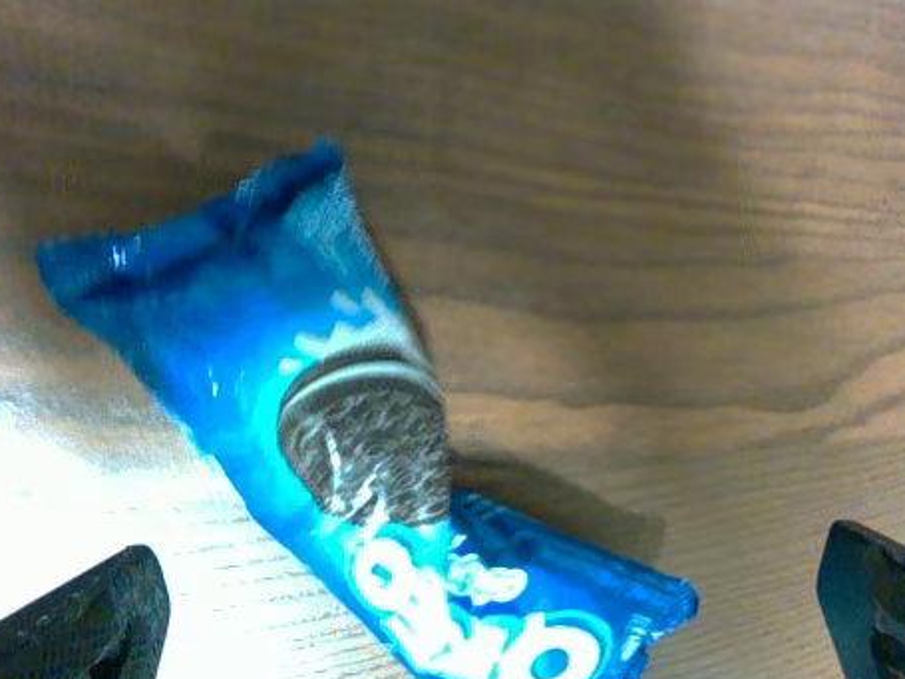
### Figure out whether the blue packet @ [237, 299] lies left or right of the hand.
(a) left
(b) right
(a) left

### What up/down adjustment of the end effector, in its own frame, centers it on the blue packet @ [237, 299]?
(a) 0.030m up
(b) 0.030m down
(a) 0.030m up

